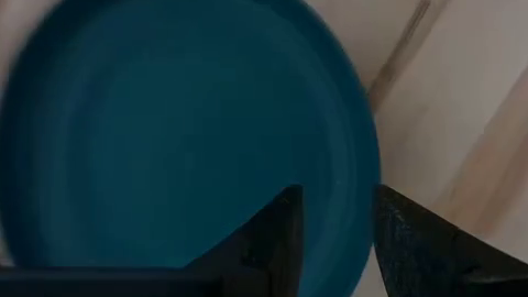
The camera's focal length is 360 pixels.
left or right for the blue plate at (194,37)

left

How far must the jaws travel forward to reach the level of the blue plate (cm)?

approx. 7.8 cm

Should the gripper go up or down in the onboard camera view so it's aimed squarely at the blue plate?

up

